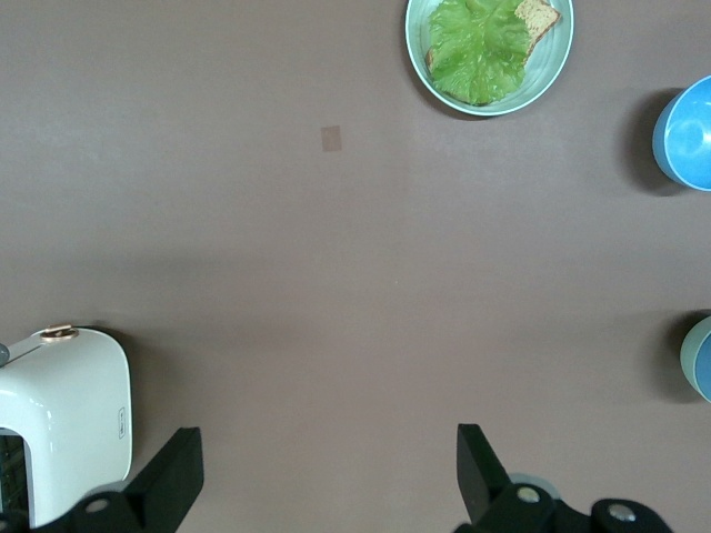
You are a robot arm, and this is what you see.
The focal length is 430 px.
Q1. How distant is the white appliance at column 64, row 382 from the gripper fingertips? (in millimeters) Roughly is fine. Number only.
A1. 432

